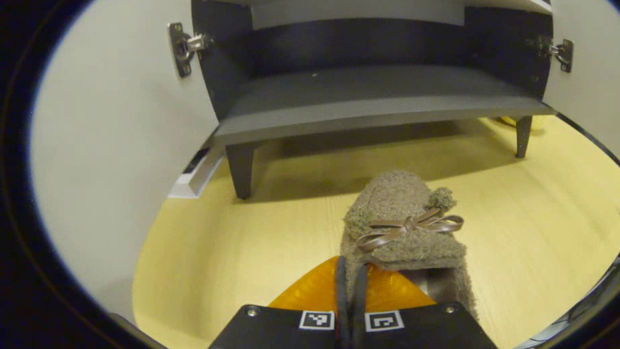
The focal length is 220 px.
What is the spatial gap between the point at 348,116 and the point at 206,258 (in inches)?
9.14

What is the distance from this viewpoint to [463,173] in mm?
240

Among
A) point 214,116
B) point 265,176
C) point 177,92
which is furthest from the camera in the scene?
point 265,176

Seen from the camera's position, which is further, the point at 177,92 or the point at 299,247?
the point at 299,247

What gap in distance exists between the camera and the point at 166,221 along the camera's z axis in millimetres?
257

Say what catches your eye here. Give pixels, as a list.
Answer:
- shoe cabinet [359,102]
- yellow wooden floor [548,224]
- fuzzy brown shoe [404,230]

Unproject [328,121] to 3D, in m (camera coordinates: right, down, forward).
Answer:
(0.015, -0.053, 0.184)

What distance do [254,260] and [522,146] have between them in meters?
0.43

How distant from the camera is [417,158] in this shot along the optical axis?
0.904 ft

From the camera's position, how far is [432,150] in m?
0.28

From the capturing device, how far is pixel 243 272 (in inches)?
7.73

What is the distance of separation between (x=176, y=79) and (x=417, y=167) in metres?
0.30

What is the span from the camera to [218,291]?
18.1 centimetres

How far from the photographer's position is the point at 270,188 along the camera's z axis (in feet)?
0.91

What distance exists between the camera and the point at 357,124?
0.19m

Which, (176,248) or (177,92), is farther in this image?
(176,248)

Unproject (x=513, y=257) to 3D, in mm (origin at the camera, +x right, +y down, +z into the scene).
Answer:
(211, 115, 139)

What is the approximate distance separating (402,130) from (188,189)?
1.141ft
